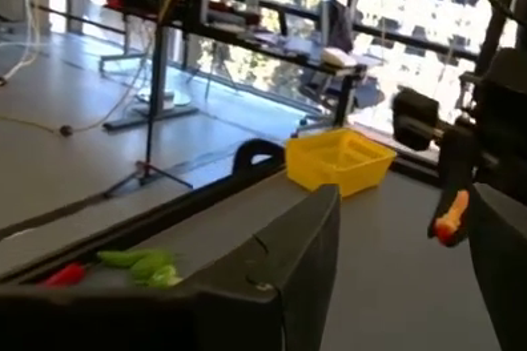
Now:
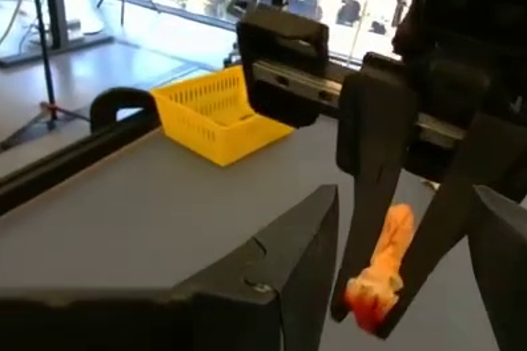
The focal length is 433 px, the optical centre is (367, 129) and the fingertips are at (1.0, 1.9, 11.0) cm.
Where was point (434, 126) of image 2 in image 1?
[489, 157]
